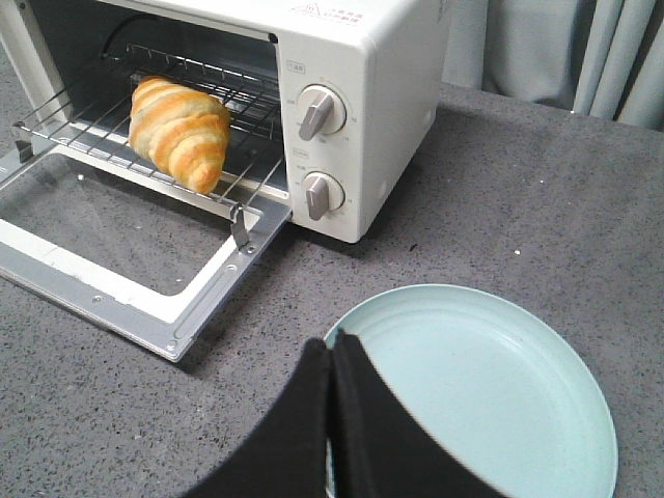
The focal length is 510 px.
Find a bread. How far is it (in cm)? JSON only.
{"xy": [181, 131], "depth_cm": 39.5}
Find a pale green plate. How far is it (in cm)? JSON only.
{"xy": [489, 394], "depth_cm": 35.9}
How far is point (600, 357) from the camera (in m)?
0.386
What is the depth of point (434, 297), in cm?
40.1
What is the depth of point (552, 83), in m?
0.643
